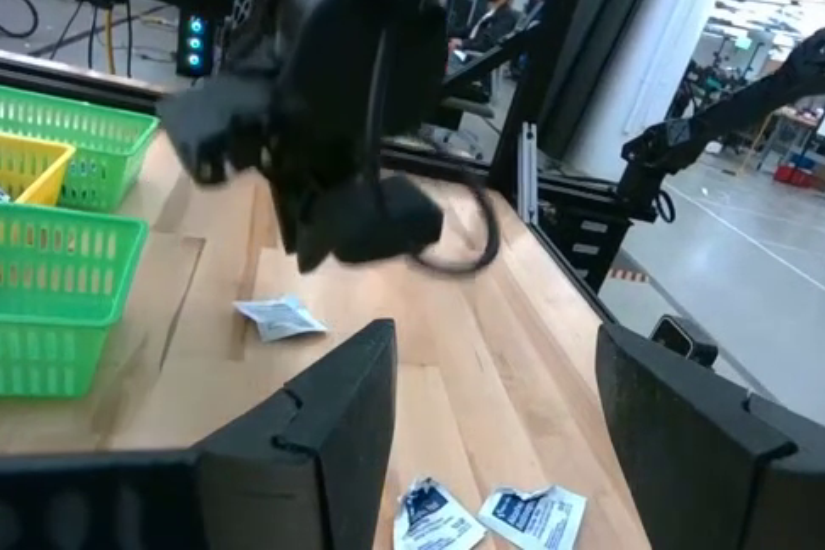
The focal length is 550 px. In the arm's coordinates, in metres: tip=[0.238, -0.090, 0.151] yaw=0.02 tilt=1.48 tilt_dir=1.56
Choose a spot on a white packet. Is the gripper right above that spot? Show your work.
White packet: at (438, 525)
Where the gripper would land: below the image
Offset right in the image ≈ 0.033 m
Offset up in the image ≈ 0.095 m
Image right, in the arm's axes = (cos(yaw), sin(yaw)) = (cos(0.02), sin(0.02)) = (1.000, 0.020)
Image up, in the arm's axes = (-sin(yaw), cos(yaw)) = (-0.020, 1.000)
Move = offset right * image right + offset up * image up = 0.033 * (1.000, 0.020) + 0.095 * (-0.020, 1.000) = (0.031, 0.096) m
New position = tip + move = (0.238, -0.090) + (0.031, 0.096) = (0.269, 0.006) m
Length of the move = sqrt(0.031^2 + 0.096^2) = 0.101 m
Lined up (within 0.02 m)? 0.101 >= 0.02, so no
